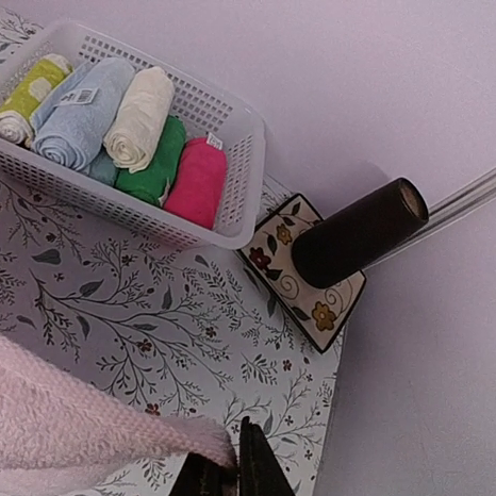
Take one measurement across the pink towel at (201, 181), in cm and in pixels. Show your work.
Real span ≈ 6.2 cm
Edges: (178, 174), (222, 189)
Apparent span = sqrt((222 - 178)^2 + (189 - 174)^2) = 46 px
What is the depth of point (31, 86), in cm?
33.8
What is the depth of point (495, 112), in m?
0.410
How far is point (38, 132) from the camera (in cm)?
32.9
